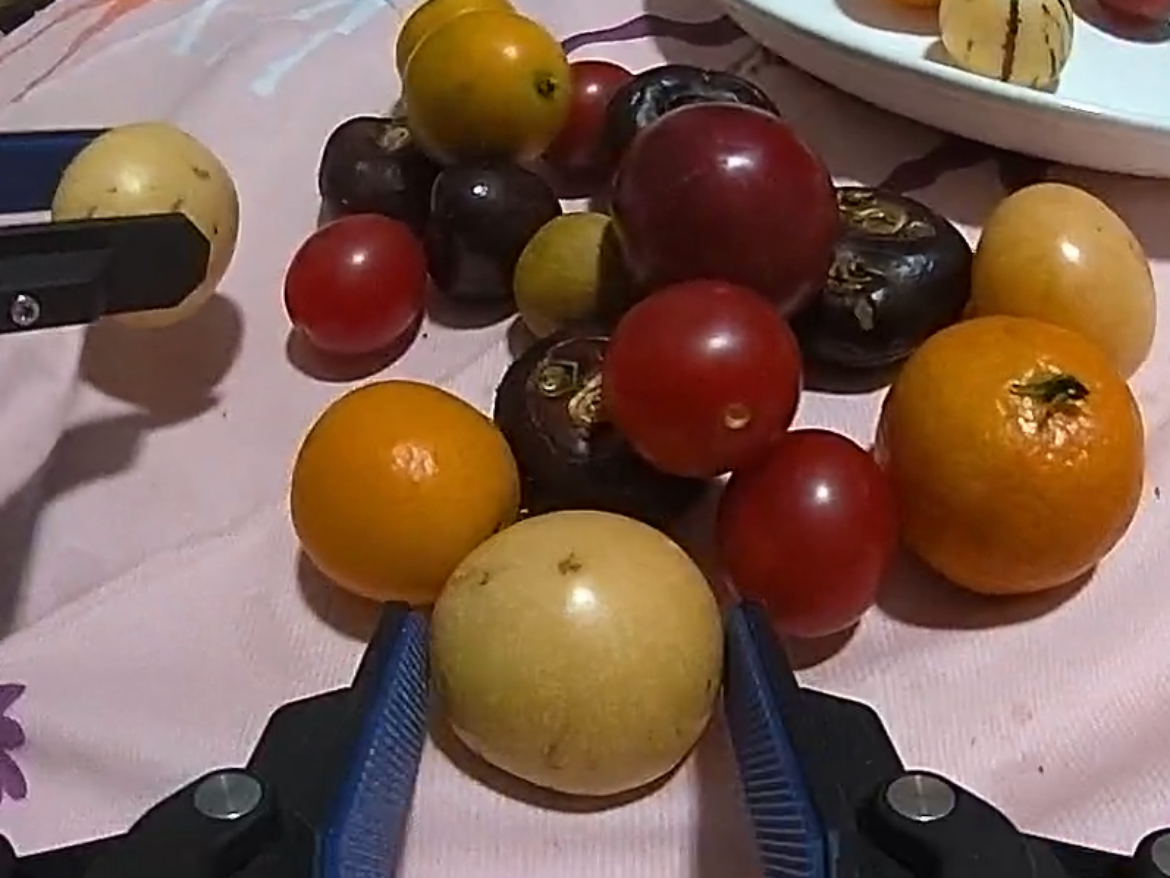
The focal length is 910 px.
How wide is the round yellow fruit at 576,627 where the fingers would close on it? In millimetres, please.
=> About 38 mm.
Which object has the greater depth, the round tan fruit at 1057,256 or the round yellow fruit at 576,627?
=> The round tan fruit.
